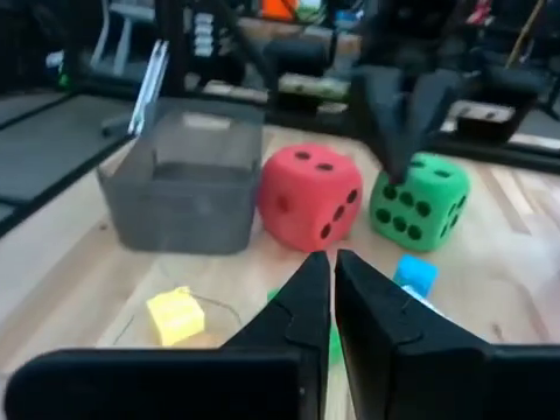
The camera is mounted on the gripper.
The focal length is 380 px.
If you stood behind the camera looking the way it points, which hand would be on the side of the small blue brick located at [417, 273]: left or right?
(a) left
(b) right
(b)

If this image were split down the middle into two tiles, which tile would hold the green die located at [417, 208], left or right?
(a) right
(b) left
(a)

